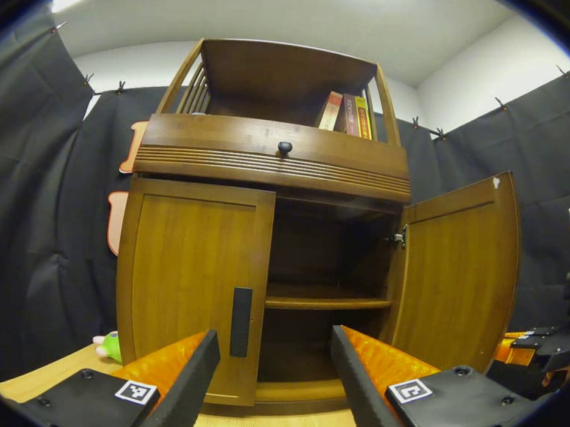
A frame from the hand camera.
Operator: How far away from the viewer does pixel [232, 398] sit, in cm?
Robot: That's 35.4 centimetres.
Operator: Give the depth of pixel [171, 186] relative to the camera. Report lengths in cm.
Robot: I'd say 39.7 centimetres.
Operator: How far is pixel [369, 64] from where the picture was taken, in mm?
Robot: Depth: 621 millimetres.
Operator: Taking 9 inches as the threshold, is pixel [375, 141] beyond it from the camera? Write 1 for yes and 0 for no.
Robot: 1
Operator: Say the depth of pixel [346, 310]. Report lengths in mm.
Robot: 658 millimetres, roughly.
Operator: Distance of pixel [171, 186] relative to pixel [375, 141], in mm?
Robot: Close to 428 millimetres.
